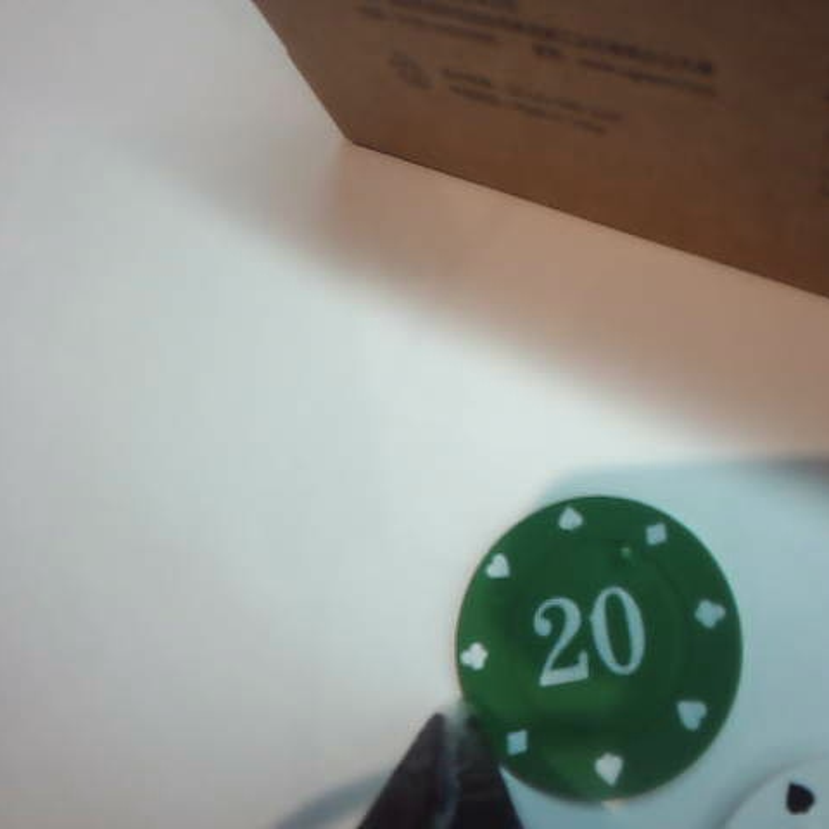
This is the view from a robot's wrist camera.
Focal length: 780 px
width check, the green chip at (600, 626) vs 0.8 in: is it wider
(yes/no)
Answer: Yes
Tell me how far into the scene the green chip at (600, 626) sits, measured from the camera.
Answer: Roughly 4.2 in
